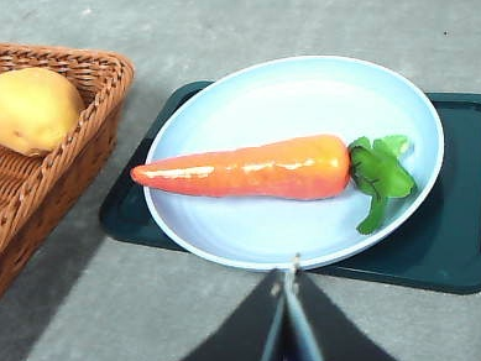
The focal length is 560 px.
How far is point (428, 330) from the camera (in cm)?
30.0
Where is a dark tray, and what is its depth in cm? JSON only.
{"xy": [474, 202], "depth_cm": 34.6}
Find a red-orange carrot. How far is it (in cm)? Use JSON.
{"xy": [245, 167], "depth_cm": 34.5}
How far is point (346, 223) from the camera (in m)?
0.347
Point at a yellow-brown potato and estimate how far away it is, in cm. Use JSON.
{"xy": [30, 110], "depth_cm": 38.7}
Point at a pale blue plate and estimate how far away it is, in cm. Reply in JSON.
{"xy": [288, 103], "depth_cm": 42.8}
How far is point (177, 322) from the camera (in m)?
0.332
